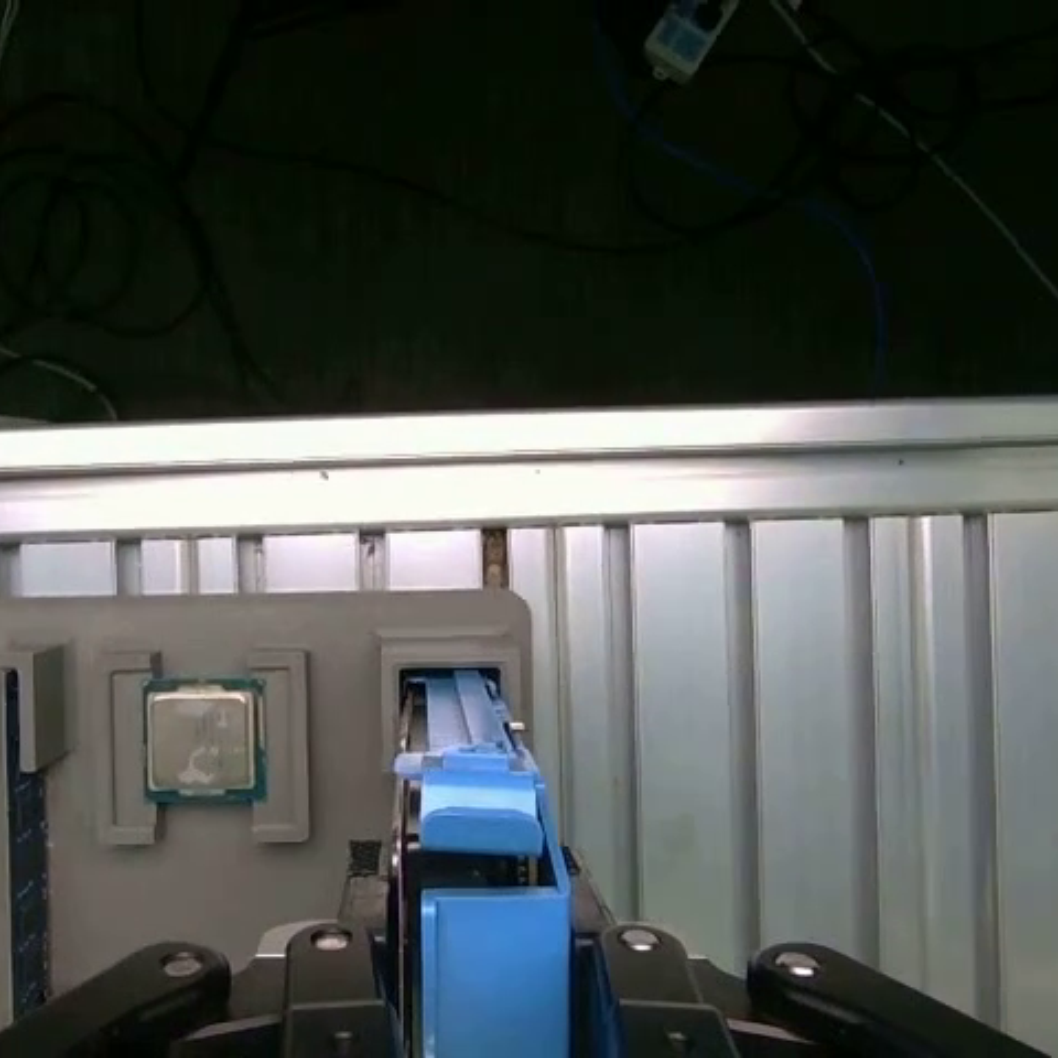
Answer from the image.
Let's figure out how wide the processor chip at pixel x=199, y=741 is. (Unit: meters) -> 0.036
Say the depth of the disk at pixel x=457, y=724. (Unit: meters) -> 0.191
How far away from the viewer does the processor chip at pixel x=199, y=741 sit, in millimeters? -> 266
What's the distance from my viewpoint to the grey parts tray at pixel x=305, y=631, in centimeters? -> 27.8
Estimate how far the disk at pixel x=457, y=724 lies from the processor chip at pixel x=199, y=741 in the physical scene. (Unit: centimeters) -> 10.9
